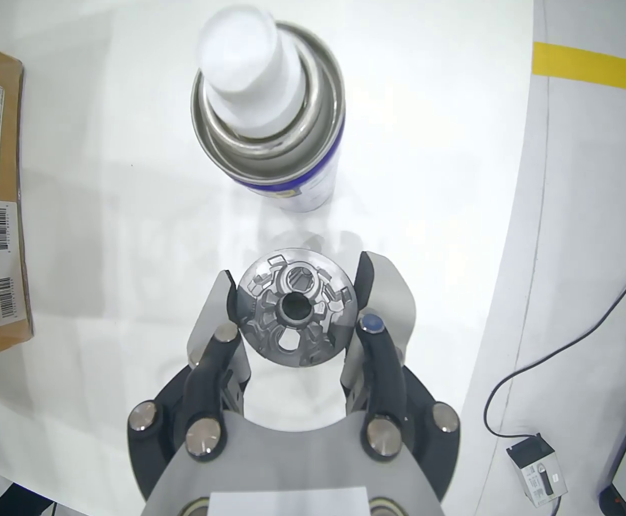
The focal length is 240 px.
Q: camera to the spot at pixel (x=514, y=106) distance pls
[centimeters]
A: Its depth is about 14.5cm.
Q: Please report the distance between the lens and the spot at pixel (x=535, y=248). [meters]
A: I'd say 0.677m.
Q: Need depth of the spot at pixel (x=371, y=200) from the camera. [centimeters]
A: Maybe 16.0cm.
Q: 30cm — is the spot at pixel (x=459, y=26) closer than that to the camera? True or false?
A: true
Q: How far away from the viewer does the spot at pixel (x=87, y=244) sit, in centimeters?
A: It's roughly 18.0cm from the lens.
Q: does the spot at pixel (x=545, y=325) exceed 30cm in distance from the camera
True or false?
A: true
